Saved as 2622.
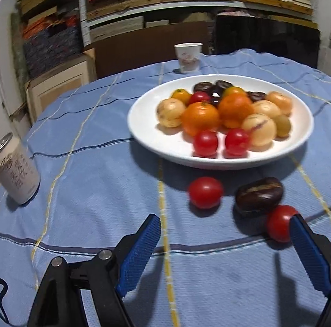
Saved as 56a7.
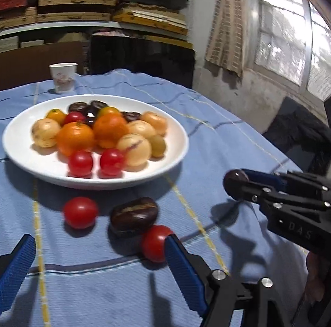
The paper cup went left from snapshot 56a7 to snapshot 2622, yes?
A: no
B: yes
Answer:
A
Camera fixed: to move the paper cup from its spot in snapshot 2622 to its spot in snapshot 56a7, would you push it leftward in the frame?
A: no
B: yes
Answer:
B
